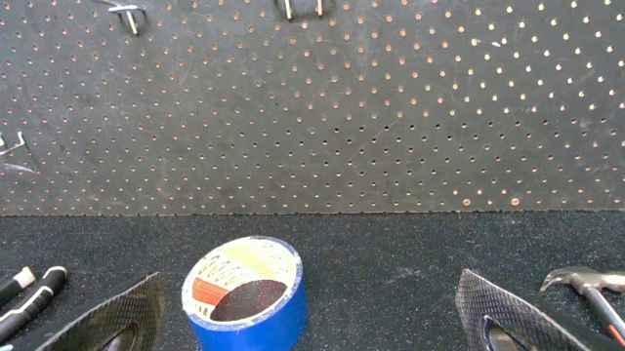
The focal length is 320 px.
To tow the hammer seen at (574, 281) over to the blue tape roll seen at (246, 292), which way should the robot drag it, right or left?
left

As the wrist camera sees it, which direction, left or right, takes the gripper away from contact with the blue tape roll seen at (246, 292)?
right

